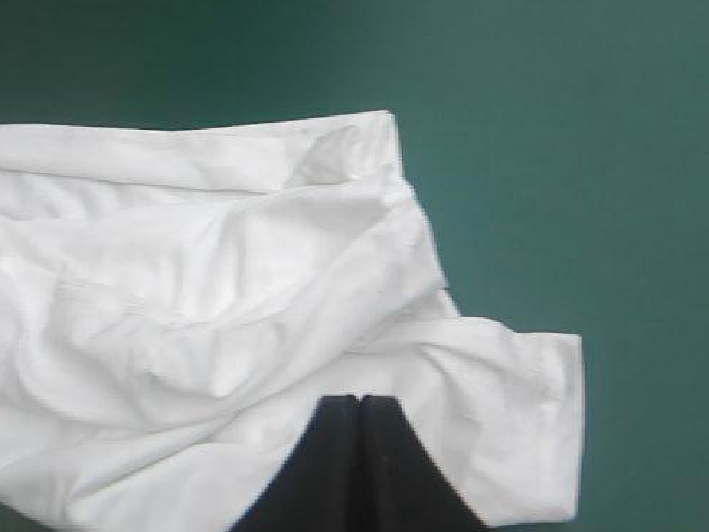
Measured from the camera, the spot at x=414, y=307 is 0.39 m away.
Measured from the camera, the shirt at x=179, y=322 is 0.40 m away.
Measured from the camera, the flat sleeve at x=523, y=424 is 0.37 m away.
Measured from the camera, the spot at x=278, y=221 is 0.42 m away.
Measured from the camera, the spot at x=303, y=88 is 0.46 m away.
